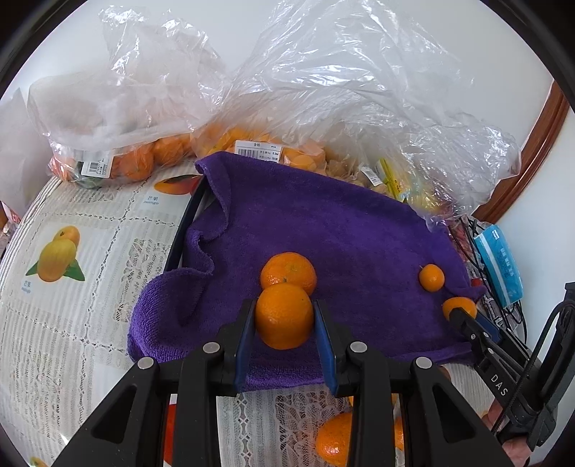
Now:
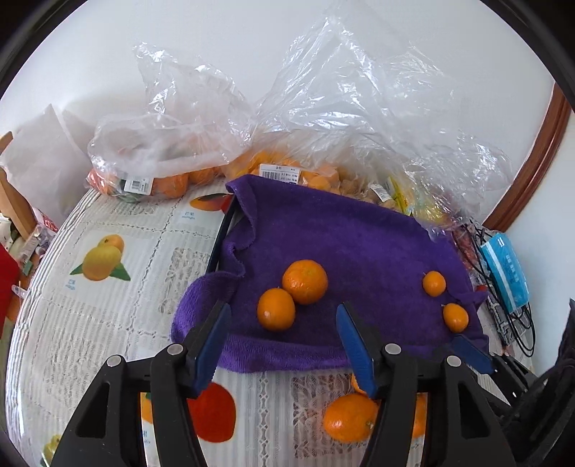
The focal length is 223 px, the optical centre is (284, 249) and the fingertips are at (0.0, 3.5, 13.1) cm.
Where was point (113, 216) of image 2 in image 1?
[71, 205]
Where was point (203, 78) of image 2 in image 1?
[171, 35]
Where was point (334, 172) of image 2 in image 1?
[320, 151]
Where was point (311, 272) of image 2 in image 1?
[296, 267]
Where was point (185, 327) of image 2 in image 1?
[141, 340]
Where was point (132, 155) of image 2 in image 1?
[86, 127]
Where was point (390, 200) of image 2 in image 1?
[381, 185]
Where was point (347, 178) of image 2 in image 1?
[335, 159]
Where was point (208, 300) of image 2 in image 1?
[167, 305]
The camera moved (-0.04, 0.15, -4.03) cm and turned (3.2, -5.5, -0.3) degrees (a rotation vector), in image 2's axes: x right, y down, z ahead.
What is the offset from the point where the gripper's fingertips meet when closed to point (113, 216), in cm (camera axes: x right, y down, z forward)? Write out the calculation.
Match in image 1: (71, 205)
Lens distortion: too large to triangulate
Estimated depth ~ 22.5 cm
Right of the camera ~ -22.4 cm
Down from the camera ~ -4.4 cm
Offset = (right, down, depth) - fingertips = (-22.4, -4.4, 22.5) - (0.0, 3.5, 13.1) = (-22.4, -7.9, 9.4) cm
Between the fingers? no
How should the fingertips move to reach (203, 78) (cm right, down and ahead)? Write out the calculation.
Match in image 1: (171, 35)
Lens distortion: too large to triangulate
Estimated depth ~ 14.0 cm
Right of the camera ~ -6.9 cm
Down from the camera ~ -14.8 cm
Offset = (right, down, depth) - fingertips = (-6.9, -14.8, 14.0) - (0.0, 3.5, 13.1) = (-6.9, -18.3, 0.9) cm
Between the fingers? no
